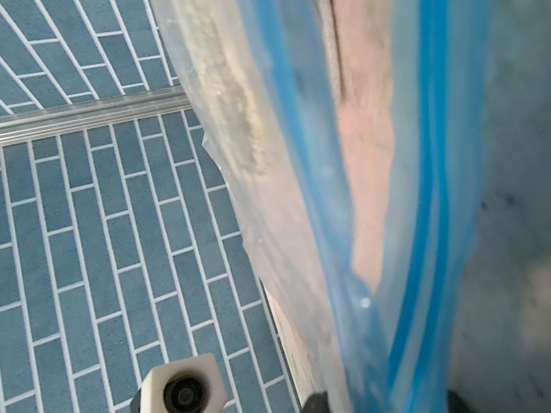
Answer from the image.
Taking depth into account, what's the distance between the spot at column 53, row 326 and the spot at column 75, row 230?
A. 220 mm
B. 142 mm
C. 91 mm
D. 59 mm
B.

Q: distance between the spot at column 50, row 240 and the spot at column 3, row 251?
A. 43 mm
B. 61 mm
B.

The spot at column 42, row 228 is how far from the camera?
A. 2549 mm
B. 1377 mm
C. 744 mm
C.

what depth is the spot at column 36, row 172 at
A. 537 mm
B. 772 mm
B.

